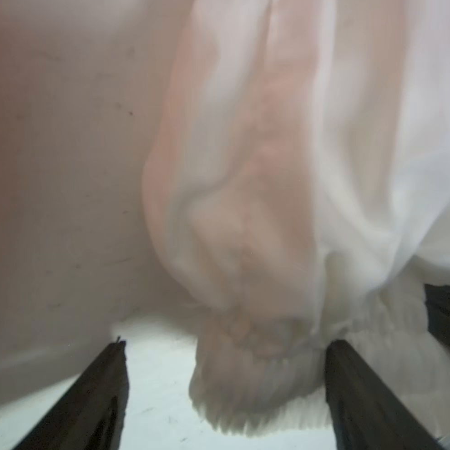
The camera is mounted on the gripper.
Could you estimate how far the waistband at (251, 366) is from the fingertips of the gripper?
It measures 0.9cm.
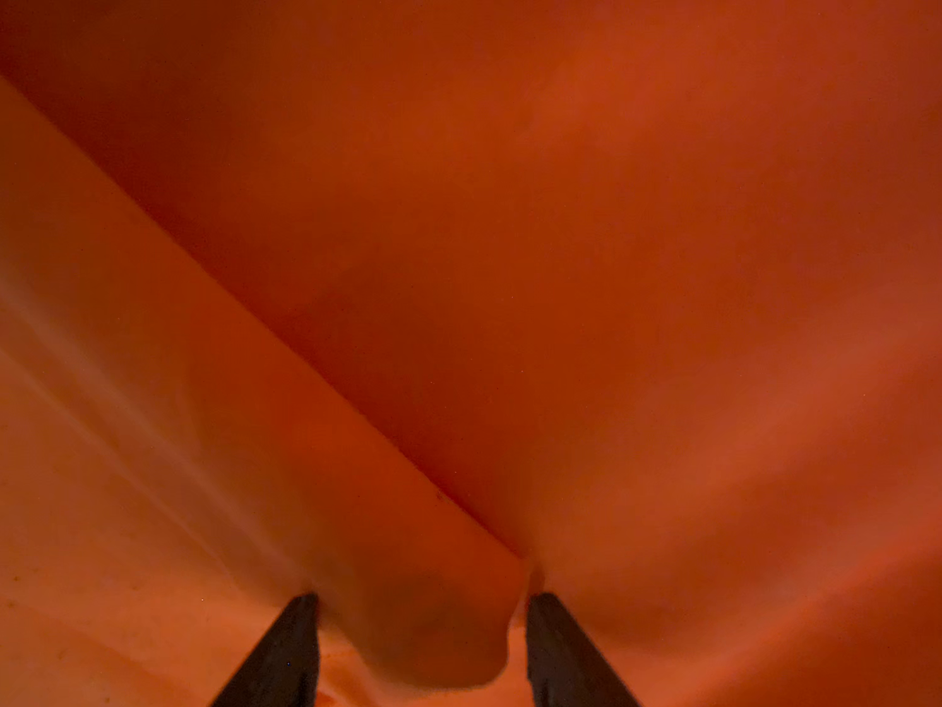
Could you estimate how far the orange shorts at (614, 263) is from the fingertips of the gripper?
It measures 7.8cm.
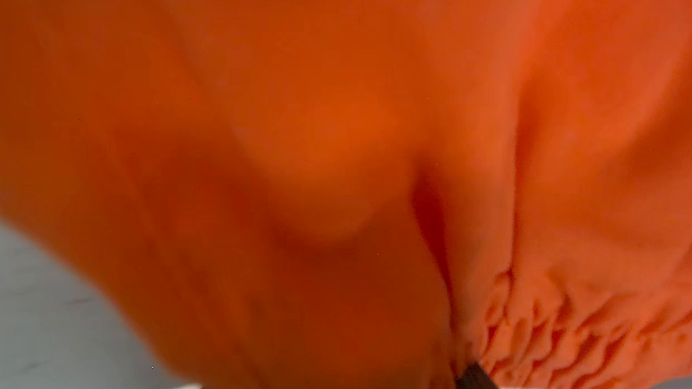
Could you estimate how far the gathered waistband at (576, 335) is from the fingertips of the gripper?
It measures 6.4cm.
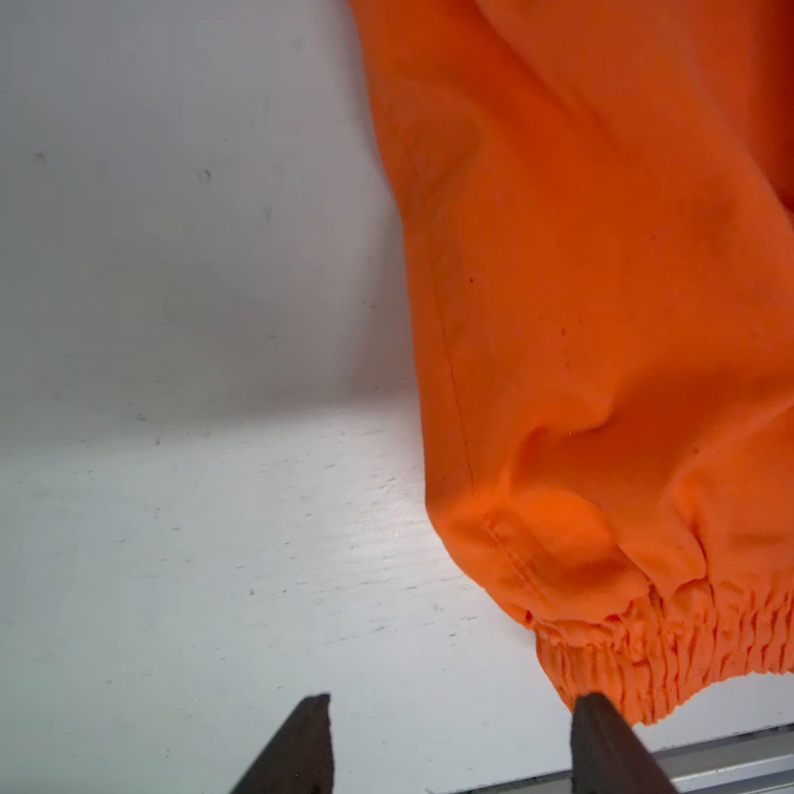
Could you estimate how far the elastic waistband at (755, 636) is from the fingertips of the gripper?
It measures 13.9cm.
